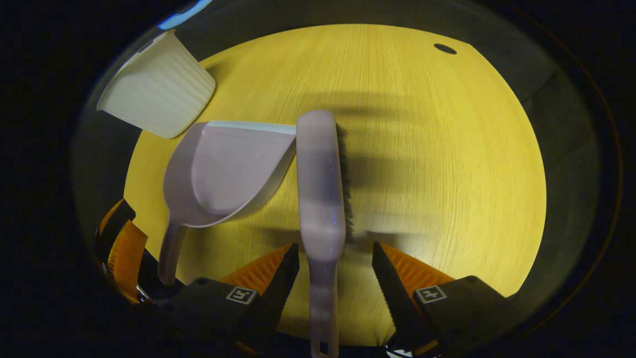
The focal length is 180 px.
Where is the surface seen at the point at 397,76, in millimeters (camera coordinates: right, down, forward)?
(99, -151, 174)

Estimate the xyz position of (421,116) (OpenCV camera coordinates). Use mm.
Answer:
(113, -80, 159)

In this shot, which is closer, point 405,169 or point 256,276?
point 256,276

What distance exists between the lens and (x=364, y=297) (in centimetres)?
13.8

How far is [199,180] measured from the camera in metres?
0.21

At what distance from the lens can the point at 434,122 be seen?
0.15m

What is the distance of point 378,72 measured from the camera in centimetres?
18.2

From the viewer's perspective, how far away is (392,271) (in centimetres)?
9.3

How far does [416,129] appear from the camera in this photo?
15.8cm

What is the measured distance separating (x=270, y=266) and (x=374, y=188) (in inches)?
4.66

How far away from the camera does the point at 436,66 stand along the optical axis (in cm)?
16.3

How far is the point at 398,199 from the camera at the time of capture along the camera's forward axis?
0.15 m

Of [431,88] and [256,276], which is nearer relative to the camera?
[256,276]

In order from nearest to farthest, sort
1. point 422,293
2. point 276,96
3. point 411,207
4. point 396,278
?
point 422,293 < point 396,278 < point 411,207 < point 276,96

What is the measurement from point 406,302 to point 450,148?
0.17 metres

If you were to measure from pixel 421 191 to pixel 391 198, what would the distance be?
31 mm

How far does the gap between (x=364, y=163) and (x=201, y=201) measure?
0.22 meters
